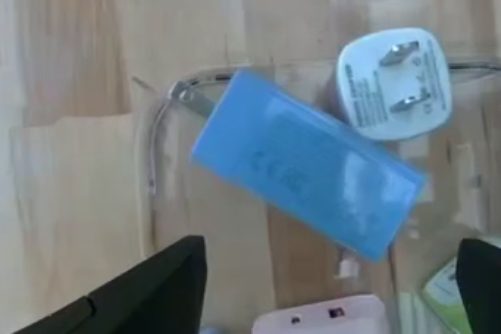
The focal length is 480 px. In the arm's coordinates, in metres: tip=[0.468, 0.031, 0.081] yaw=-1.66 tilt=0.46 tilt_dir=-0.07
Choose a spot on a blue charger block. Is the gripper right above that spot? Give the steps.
Blue charger block: pixel (281, 150)
Where the gripper would land: (321, 257)
Error right in the image ≈ -0.013 m
Error up in the image ≈ 0.029 m
Image right, in the arm's axes = (cos(yaw), sin(yaw)) = (cos(-1.66), sin(-1.66)) = (-0.089, -0.996)
Image up, in the arm's axes = (-sin(yaw), cos(yaw)) = (0.996, -0.089)
Move = error right × image right + error up × image up = -0.013 × (-0.089, -0.996) + 0.029 × (0.996, -0.089) = (0.030, 0.010) m
Goal = tip + move = (0.468, 0.031) + (0.030, 0.010) = (0.498, 0.041) m
Distance to move = √(0.030² + 0.010²) = 0.032 m
Lined up (within 0.02 m)? 0.032 ≥ 0.02, so no
